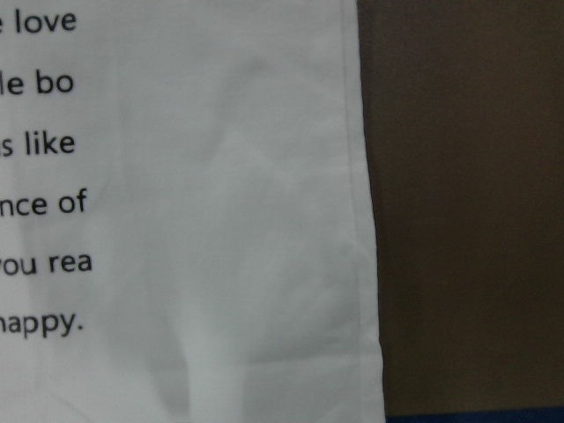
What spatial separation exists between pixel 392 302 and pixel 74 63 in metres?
0.148

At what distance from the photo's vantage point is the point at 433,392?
155 millimetres

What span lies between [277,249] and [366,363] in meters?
0.054

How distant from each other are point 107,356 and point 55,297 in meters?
0.029

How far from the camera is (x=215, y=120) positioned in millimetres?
150

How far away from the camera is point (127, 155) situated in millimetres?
151

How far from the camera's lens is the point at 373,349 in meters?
0.152

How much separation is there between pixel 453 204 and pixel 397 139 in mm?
32

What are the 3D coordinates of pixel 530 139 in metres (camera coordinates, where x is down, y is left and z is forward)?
(-0.026, -0.091, 0.149)

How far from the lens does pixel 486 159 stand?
0.150 meters

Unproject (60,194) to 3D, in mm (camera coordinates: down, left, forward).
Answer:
(-6, 83, 151)

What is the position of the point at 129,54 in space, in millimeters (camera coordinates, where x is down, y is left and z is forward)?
(-57, 57, 150)

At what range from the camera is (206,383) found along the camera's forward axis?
15.3 cm

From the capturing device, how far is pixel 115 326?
15.3 centimetres

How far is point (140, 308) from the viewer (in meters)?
0.153

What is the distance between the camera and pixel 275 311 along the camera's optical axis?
152mm

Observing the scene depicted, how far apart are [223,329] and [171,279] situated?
0.027m

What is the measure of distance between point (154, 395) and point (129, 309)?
34 millimetres
